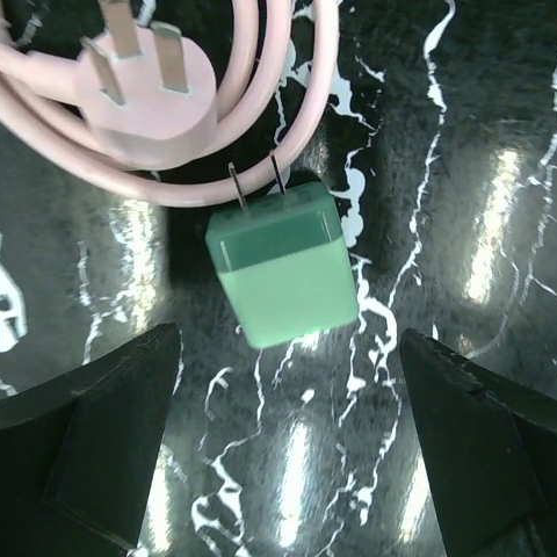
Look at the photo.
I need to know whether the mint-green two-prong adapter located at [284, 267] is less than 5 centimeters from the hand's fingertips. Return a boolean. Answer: true
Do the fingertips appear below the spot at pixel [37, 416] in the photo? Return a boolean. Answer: false
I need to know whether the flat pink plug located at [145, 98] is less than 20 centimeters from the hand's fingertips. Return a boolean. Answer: true
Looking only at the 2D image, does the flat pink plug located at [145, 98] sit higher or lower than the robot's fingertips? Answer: higher
